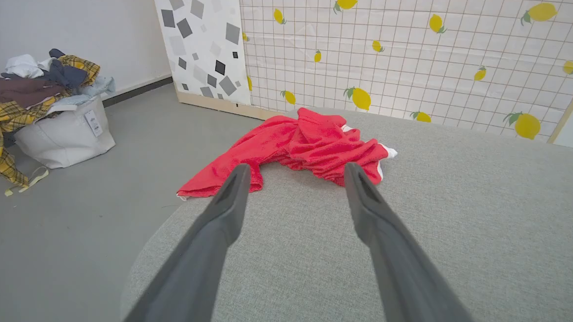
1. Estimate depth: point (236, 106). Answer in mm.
Approx. 1349 mm.
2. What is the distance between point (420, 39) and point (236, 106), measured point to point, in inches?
Approx. 36.5 in.
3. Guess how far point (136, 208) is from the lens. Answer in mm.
Approx. 857 mm.
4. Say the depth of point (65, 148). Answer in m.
Approx. 0.994 m.
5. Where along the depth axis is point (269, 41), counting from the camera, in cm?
Approx. 106.1 cm.
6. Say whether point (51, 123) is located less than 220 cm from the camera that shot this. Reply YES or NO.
YES.
